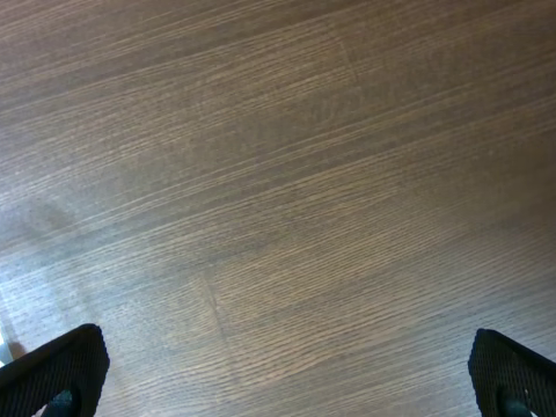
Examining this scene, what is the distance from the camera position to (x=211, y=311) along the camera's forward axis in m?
0.298

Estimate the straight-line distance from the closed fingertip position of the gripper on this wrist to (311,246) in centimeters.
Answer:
20.4

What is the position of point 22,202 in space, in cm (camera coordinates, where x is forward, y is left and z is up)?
(30.5, 20.5, 0.5)

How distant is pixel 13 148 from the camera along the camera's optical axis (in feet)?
1.004

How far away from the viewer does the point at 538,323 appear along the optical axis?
290 mm

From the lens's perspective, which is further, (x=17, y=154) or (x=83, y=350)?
(x=17, y=154)

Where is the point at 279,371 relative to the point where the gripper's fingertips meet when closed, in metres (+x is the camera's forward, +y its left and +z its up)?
(0.200, 0.001, -0.093)

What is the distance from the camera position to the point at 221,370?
29.6cm

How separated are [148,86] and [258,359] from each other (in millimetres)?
235

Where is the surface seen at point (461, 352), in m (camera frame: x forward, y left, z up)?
(0.291, -0.145, -0.114)

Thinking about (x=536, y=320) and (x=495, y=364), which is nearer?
(x=495, y=364)

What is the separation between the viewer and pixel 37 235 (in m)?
0.303

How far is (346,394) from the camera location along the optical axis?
293mm

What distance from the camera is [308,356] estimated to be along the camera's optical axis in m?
0.294

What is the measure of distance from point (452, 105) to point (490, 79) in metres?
0.039

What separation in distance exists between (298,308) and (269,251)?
5.0 cm

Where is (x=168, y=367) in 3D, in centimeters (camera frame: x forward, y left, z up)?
(29.7, 8.6, -12.5)

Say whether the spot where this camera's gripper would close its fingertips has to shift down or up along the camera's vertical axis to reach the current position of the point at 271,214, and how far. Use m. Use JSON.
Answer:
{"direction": "up", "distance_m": 0.029}

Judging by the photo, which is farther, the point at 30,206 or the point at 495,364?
the point at 30,206

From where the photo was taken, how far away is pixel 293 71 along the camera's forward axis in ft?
0.991

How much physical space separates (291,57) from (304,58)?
0.034ft

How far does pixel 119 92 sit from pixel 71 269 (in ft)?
0.483

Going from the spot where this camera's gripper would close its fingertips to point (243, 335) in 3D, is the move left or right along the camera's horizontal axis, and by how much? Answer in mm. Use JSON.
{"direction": "left", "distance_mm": 29}

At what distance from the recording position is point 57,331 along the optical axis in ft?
0.986

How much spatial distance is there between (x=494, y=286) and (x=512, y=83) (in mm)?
164
